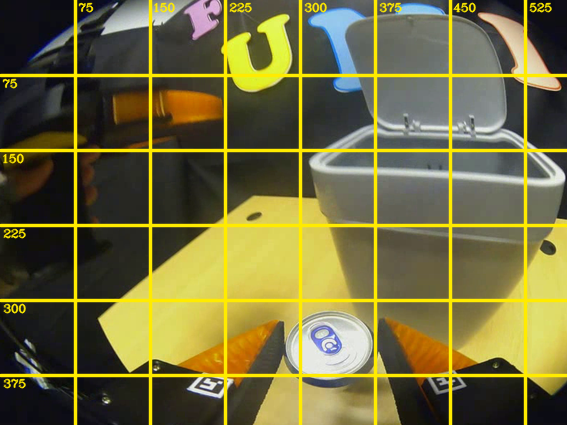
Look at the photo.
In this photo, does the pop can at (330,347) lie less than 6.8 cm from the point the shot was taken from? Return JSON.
{"value": false}
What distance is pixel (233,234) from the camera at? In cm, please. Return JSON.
{"value_cm": 65.8}
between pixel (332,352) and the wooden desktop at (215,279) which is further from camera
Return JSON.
{"value": "wooden desktop at (215,279)"}
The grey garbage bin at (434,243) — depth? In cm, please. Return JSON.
{"value_cm": 12.4}
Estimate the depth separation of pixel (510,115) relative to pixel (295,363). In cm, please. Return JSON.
{"value_cm": 15.2}
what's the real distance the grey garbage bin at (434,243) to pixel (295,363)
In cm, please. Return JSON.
{"value_cm": 12.6}
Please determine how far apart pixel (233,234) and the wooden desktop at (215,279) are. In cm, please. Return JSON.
{"value_cm": 19.2}
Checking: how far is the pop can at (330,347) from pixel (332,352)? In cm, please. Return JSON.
{"value_cm": 0.4}
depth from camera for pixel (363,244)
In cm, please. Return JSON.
{"value_cm": 16.2}
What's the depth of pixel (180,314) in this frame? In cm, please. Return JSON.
{"value_cm": 41.9}
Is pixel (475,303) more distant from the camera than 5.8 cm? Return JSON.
{"value": true}
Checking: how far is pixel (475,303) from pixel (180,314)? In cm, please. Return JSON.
{"value_cm": 51.3}
